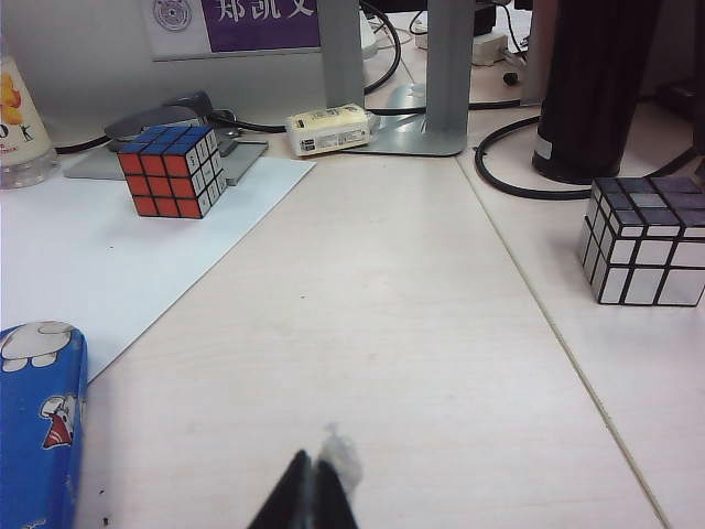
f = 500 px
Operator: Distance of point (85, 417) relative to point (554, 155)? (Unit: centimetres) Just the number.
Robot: 39.0
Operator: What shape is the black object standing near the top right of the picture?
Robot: A cylinder
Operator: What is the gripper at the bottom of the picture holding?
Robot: The gripper doesn't appear to be holding anything.
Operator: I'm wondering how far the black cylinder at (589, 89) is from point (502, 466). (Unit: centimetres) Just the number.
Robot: 30.0
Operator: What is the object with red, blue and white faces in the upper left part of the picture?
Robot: It is a Rubik's cube.
